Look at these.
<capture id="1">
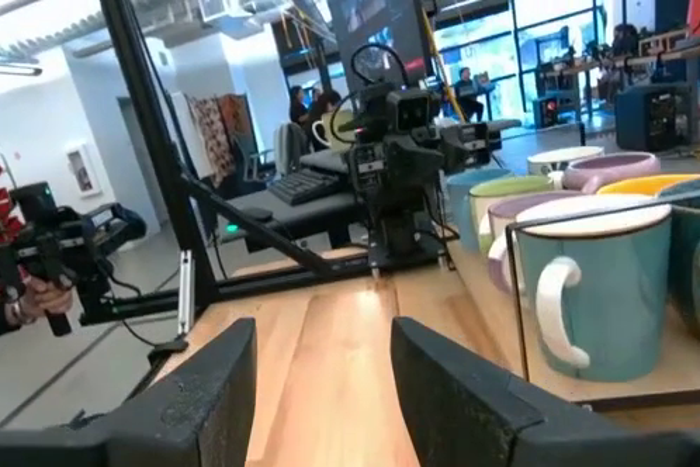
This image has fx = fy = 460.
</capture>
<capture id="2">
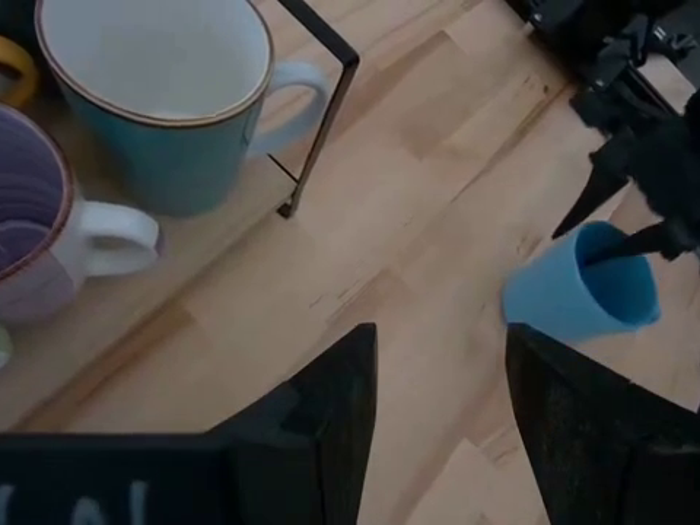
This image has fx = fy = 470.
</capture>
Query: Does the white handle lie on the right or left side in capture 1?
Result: right
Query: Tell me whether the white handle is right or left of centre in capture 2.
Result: left
